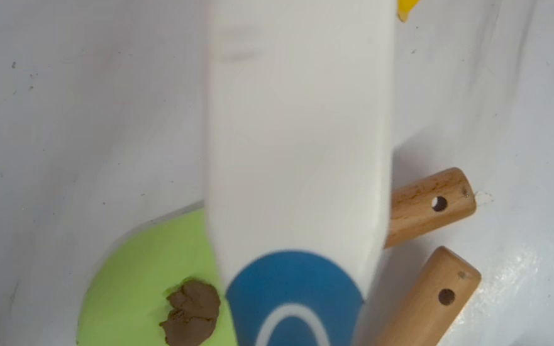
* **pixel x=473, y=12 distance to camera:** 0.22 meters
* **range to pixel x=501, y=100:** 0.22 meters
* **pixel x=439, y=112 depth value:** 0.22 meters
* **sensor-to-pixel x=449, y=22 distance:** 0.22 meters
